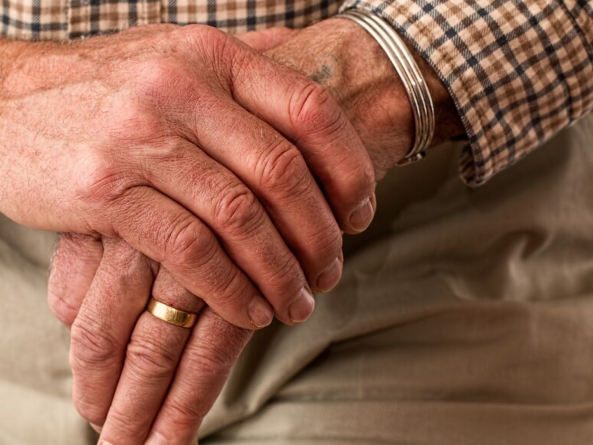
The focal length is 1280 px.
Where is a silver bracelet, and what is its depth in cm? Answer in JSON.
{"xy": [405, 76], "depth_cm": 54.1}
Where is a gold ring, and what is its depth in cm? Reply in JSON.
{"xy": [171, 313], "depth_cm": 53.1}
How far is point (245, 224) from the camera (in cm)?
50.1
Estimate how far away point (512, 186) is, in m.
0.608
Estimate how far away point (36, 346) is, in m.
0.610
